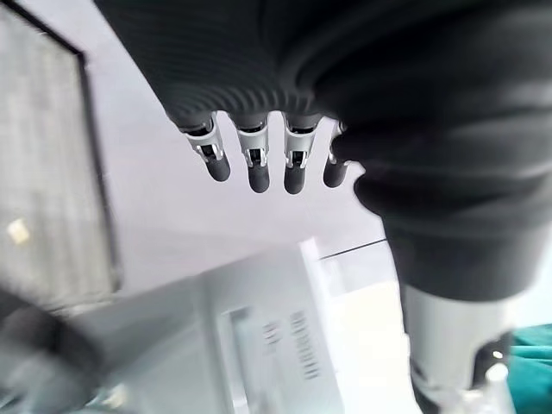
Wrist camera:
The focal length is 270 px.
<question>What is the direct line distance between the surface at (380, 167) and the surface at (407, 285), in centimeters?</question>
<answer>4.2 centimeters</answer>
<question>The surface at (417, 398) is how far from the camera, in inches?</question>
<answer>5.1 inches</answer>
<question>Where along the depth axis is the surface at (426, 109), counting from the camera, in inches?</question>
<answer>2.1 inches</answer>
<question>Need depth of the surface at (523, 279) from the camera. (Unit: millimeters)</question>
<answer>65 millimeters</answer>
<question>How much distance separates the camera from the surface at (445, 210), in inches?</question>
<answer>2.4 inches</answer>
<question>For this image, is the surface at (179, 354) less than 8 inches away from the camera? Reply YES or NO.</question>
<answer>NO</answer>
